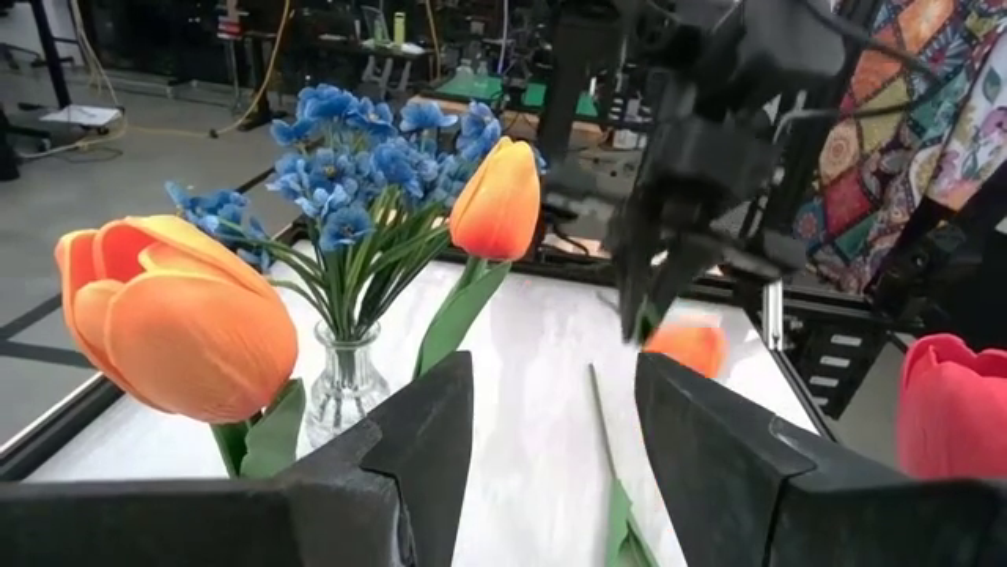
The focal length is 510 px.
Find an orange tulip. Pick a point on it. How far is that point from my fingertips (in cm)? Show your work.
Where the fingertips would meet: at (556, 377), depth ≈ 11.0 cm
Orange tulip: at (180, 325), depth ≈ 8.3 cm
Forward = object depth - fingertip depth = 8.3 - 11.0 = -2.7 cm
Right of the fingertips ≈ -6.4 cm
Down from the fingertips ≈ -1.3 cm
Total distance = √(forward² + right² + down²) = √((-2.7)² + (-6.4)² + (-1.3)²) = 7.1 cm
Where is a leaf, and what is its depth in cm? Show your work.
Pixel: (271, 440)
Edges: (254, 425), (296, 433)
Size in the image = √((296 - 254)² + (433 - 425)²) = 43 px
True size ≈ 1.1 cm
Distance from the camera = focal length · true size / size in the image = 510 · 1.1 / 43 = 13.0 cm
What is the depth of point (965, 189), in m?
2.350
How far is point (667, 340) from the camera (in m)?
0.335
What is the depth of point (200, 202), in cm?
30.4
